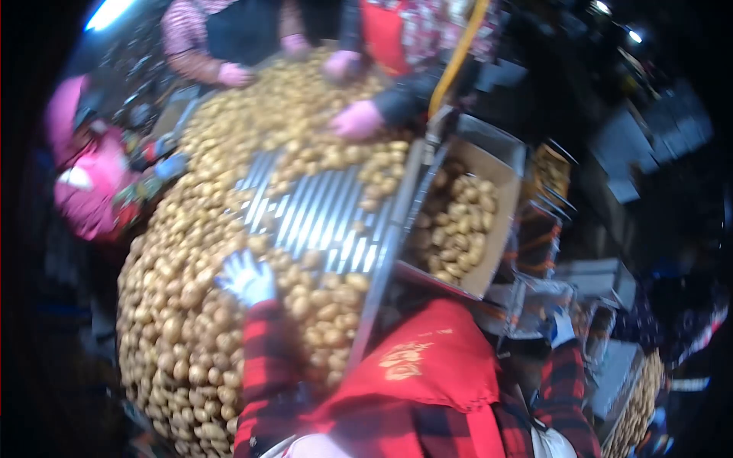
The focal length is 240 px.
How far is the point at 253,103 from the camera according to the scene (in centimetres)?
64.3

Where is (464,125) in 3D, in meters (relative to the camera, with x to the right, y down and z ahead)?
(0.310, -0.400, 0.749)

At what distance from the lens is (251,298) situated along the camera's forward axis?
449mm

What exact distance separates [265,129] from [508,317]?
0.940m

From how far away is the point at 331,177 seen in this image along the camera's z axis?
24.80 inches

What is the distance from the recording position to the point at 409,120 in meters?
0.590

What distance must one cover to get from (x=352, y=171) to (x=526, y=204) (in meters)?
0.611

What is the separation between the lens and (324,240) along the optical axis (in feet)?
1.921

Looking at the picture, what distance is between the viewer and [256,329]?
375 mm

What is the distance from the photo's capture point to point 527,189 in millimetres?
700

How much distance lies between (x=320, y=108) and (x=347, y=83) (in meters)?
0.135

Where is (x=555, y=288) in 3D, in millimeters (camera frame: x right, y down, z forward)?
(592, 180, 609)

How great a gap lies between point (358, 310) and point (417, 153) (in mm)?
424

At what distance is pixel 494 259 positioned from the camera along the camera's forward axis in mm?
584

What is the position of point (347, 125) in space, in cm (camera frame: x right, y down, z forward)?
(-8.3, -27.6, 54.7)

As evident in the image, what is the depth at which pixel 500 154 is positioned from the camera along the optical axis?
707 millimetres
